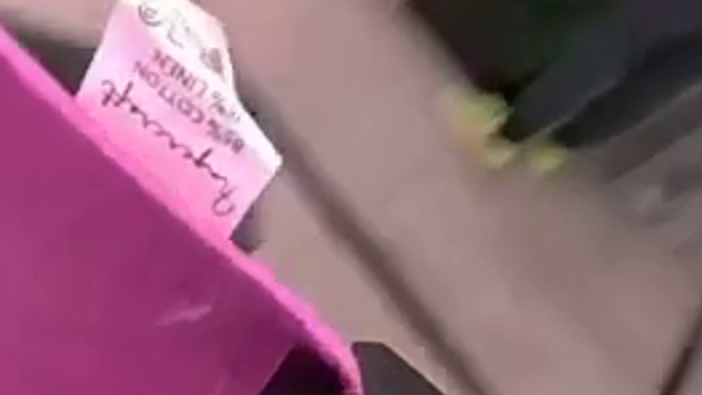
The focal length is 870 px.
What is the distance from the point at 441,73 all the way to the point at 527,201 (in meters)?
0.481

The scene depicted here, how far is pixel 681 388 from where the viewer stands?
8.021 ft

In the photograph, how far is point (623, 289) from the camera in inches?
101.83

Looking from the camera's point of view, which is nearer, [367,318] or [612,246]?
[367,318]

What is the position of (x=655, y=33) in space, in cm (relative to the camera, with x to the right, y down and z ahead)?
(70.6, -38.4, 215.3)

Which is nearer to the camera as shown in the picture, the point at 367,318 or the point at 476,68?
the point at 367,318

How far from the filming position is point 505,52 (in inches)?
108.61

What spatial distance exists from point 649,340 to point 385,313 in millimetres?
973

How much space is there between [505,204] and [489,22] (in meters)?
0.618

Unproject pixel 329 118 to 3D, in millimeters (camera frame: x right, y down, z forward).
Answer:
(-62, -199, 2231)

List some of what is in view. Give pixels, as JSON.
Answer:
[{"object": "white tag", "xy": [174, 100]}]

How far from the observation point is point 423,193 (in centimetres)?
227.5

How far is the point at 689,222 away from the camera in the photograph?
280.9cm

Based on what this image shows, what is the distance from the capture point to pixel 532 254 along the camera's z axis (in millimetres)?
2413

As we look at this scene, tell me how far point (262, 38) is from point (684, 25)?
0.999 meters

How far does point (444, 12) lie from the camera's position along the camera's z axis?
2822 mm

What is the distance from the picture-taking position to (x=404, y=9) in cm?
282.6
